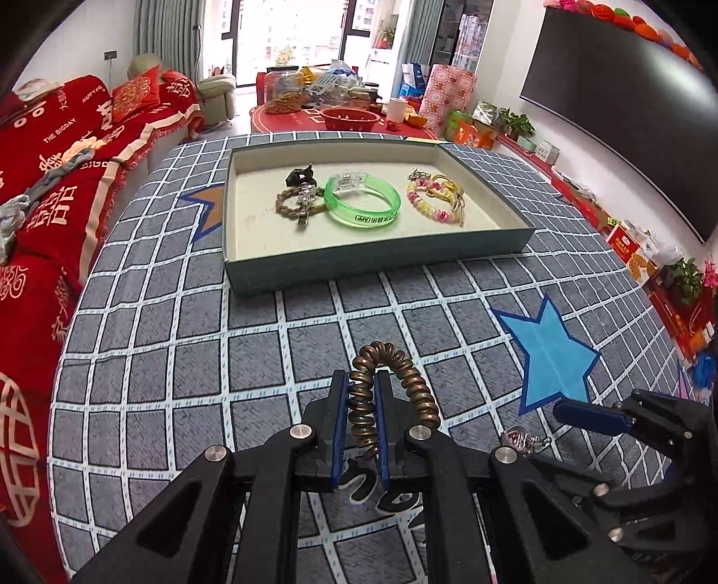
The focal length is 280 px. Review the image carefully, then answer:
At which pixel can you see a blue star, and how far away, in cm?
(550,355), 18.8 cm

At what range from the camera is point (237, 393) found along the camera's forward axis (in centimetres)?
14.1

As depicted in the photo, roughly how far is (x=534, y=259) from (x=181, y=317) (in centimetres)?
33.9

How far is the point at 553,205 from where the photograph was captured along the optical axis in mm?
390

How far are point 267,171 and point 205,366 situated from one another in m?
0.247

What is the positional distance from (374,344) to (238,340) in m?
0.089

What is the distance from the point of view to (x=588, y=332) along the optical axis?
0.211 metres

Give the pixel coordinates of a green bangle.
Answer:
(364, 200)

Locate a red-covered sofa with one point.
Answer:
(75, 196)

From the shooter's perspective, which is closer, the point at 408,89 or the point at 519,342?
the point at 519,342

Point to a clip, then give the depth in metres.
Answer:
(305,197), 0.238 metres

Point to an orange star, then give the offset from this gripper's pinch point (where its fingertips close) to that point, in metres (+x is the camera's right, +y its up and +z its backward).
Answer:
(209, 209), offset (-0.157, 0.136, -0.110)

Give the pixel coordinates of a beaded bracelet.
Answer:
(433, 202)

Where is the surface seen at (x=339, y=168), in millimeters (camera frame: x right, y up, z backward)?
(-28, 172, -314)

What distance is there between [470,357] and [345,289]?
0.326 feet

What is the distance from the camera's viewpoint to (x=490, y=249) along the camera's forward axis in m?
0.240

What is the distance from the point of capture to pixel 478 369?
0.172 m

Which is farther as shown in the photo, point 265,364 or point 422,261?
point 422,261

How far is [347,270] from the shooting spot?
197 millimetres

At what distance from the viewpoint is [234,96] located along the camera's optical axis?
5.442 ft

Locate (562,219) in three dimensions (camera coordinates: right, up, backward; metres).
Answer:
(0.338, 0.149, -0.362)

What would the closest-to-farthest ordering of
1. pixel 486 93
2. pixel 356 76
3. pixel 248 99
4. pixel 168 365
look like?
1. pixel 168 365
2. pixel 356 76
3. pixel 486 93
4. pixel 248 99

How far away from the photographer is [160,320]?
160 mm
